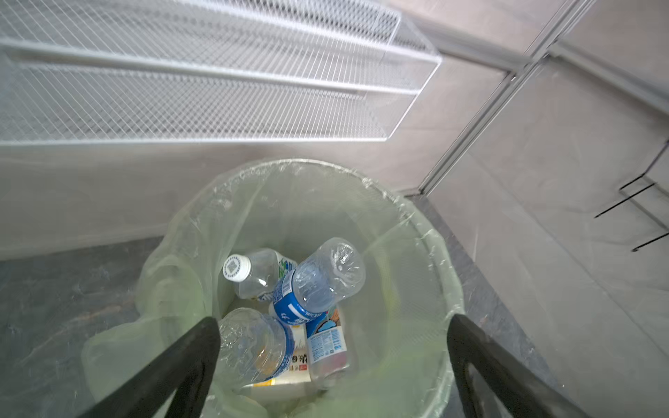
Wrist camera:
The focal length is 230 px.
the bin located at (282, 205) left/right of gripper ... Left
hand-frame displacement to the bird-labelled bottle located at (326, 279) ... Left 0.7 cm, down 12.0 cm, forward 15.0 cm
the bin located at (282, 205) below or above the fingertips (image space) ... Above
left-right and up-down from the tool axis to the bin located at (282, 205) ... Left 6.7 cm, down 6.3 cm
